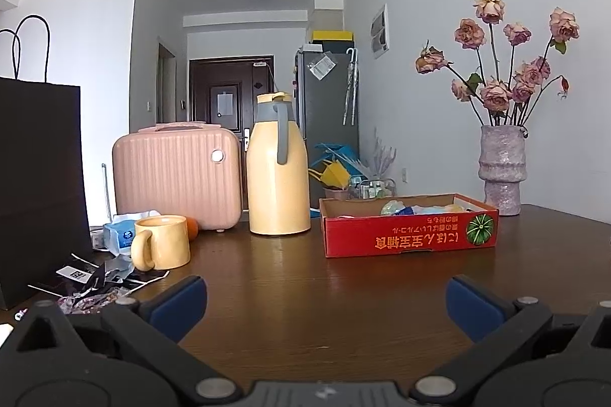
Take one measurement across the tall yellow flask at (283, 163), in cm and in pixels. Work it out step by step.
Physical size ≈ 13.3 cm
Opposite edges: (246, 165), (307, 162)
Size in the image = √((307 - 246)² + (165 - 162)²) = 61 px
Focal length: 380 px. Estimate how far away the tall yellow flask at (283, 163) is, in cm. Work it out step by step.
Depth = focal length × physical size / size in the image = 380 × 13.3 / 61 = 82.9 cm
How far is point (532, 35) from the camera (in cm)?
100.8
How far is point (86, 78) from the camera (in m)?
2.59
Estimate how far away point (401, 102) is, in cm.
234.1
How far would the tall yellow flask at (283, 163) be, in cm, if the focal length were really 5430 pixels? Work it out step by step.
Depth = focal length × physical size / size in the image = 5430 × 13.3 / 61 = 1183.9 cm
